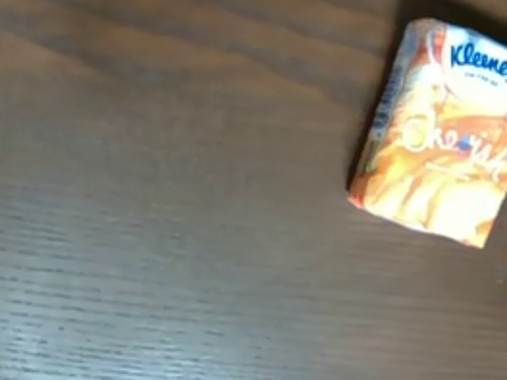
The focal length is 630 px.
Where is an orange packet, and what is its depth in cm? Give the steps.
Position in the image: (467, 91)
Endpoints: (416, 229), (487, 39)
Span in the image = √((487 - 416)² + (229 - 39)²) = 203 px
Physical span ≈ 7.5 cm
Distance from the camera = focal length · physical span / span in the image = 630 · 7.5 / 203 = 23.3 cm
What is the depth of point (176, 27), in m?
0.237
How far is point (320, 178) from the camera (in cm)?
25.3
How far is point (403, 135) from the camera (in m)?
0.236
